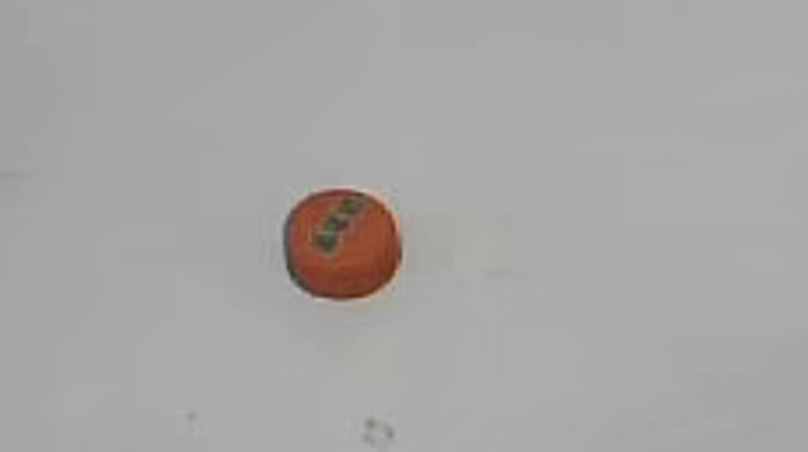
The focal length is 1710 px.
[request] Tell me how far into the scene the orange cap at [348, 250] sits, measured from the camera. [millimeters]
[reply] 426
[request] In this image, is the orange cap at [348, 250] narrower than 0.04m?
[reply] yes
